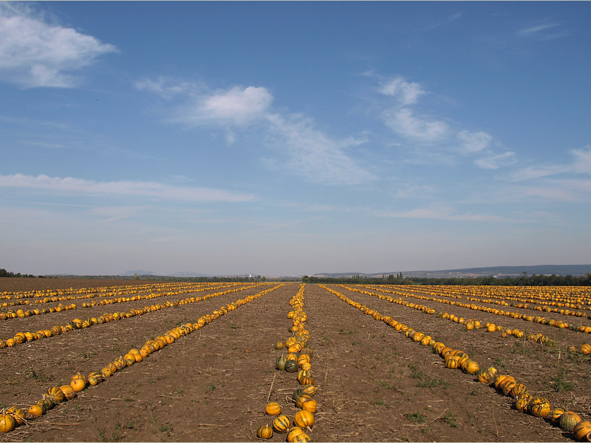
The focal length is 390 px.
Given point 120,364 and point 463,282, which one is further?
point 463,282

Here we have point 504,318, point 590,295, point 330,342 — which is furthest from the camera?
point 590,295

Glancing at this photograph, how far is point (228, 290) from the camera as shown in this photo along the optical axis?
129 ft

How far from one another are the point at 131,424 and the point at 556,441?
21.7ft

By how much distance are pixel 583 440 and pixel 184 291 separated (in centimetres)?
3591

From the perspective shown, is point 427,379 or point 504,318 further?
point 504,318

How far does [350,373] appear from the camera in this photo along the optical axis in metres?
8.62

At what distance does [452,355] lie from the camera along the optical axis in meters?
9.51

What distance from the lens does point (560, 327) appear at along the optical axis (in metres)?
15.4

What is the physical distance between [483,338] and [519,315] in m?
7.73

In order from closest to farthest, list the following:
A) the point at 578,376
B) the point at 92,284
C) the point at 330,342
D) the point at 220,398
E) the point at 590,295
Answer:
1. the point at 220,398
2. the point at 578,376
3. the point at 330,342
4. the point at 590,295
5. the point at 92,284

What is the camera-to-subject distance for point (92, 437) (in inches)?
232

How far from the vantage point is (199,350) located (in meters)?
10.7

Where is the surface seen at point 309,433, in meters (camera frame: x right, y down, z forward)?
(0.21, 3.28, 5.94)

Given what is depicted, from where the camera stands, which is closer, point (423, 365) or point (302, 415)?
point (302, 415)

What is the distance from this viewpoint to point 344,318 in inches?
678

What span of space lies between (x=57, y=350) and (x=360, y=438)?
9.19 meters

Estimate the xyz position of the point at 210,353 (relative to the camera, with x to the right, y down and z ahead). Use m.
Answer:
(-2.27, 3.56, 10.40)

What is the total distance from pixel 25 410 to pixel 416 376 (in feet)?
24.8

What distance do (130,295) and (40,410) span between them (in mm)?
26229

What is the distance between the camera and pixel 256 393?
7.47m

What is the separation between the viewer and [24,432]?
609cm

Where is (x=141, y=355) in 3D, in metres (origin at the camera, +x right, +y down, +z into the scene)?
(-3.93, 3.44, 9.92)
